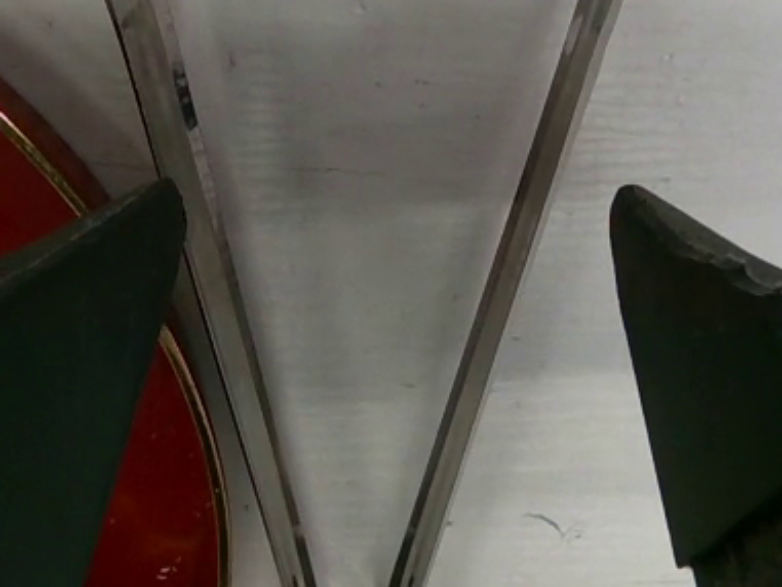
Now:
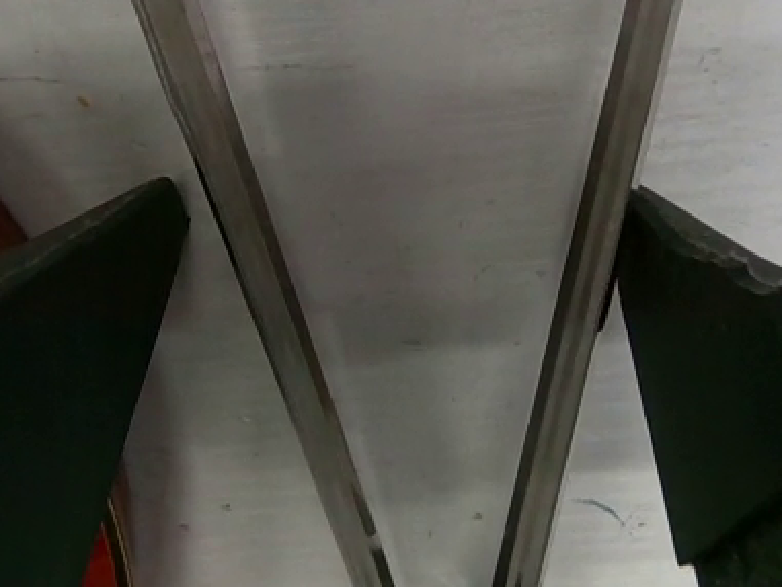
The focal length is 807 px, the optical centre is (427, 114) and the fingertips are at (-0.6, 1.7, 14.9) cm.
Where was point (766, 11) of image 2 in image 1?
[707, 151]
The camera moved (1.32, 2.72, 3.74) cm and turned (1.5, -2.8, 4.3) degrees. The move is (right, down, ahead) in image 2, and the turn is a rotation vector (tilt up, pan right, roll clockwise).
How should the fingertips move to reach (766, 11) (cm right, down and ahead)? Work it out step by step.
In image 1: (707, 151)
Lens distortion: small
Corrected for the turn = (707, 151) rotated by (-1.5, 2.8, -4.3) degrees = (755, 150)
Parallax in y = 150 - 11 = 139 px
Pixels from centre = 150 - 114 = 36 px
Depth = (focal length * move down - pixels from centre * move ahead) / parallax = (807 * 2.72 - 36 * 3.74) / 139 = (2195.04 - 134.64) / 139 = 2060.4 / 139 = 14.8 cm
Right of the camera = (x - centre x) * depth / focal length = (766 - 427) * 14.8 / 807 = 6.2 cm
Down from the camera = (y - centre y) * depth / focal length = (11 - 114) * 14.8 / 807 = -1.9 cm
From the fingertips = (right, down, depth) - fingertips = (6.2, -1.9, 14.8) - (-0.6, 1.7, 14.9) = (6.8, -3.6, -0.1) cm
Between the fingers? no
